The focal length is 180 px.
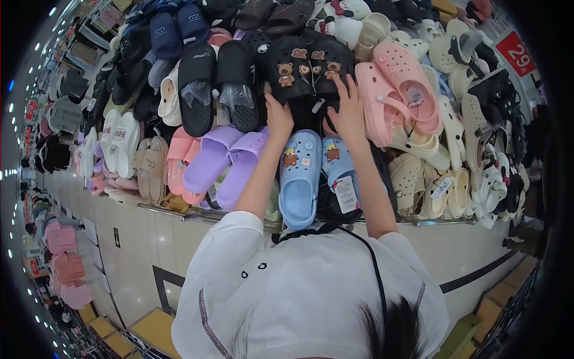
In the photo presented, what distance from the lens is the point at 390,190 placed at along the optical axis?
0.437 meters

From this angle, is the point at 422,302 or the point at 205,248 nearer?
the point at 422,302

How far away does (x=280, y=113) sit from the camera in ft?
1.313

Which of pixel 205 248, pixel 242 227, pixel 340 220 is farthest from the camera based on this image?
pixel 340 220

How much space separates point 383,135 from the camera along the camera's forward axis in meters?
0.325

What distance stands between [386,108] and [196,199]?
2.020 feet

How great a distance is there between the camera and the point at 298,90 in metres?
0.360

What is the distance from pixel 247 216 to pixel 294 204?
0.160 meters

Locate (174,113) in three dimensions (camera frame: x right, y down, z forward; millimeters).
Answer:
(-317, -209, 484)

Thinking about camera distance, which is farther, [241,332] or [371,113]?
[371,113]

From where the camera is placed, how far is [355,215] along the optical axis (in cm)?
45.5

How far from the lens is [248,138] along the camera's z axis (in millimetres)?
456

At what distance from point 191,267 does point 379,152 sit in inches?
20.26

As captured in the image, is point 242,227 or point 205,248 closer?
point 205,248

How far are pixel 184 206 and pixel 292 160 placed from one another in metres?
0.535

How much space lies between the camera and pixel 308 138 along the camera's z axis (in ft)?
1.381

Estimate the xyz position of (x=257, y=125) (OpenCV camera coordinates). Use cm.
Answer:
(-5.0, -15.1, 48.8)

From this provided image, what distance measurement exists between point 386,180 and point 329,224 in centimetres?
20.6

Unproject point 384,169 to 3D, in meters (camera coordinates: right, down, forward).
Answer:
(0.295, -0.030, 0.439)

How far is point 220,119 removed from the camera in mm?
497

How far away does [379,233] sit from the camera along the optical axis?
31.4cm

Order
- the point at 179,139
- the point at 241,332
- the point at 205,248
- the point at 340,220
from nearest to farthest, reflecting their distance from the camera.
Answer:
the point at 241,332 → the point at 205,248 → the point at 340,220 → the point at 179,139

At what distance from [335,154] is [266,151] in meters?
0.175
